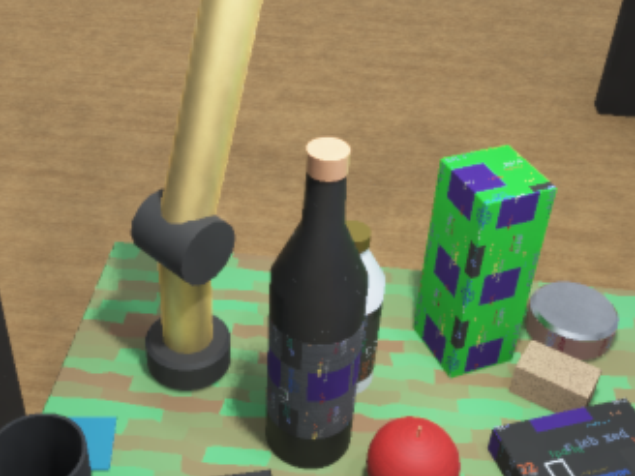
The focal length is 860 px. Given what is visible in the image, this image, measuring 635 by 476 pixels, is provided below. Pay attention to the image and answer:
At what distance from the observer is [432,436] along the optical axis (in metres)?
0.700

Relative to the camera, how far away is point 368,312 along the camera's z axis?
29.79 inches

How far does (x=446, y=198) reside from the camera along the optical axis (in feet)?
2.529

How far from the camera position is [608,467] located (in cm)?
73.8

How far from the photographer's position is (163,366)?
79.0 cm
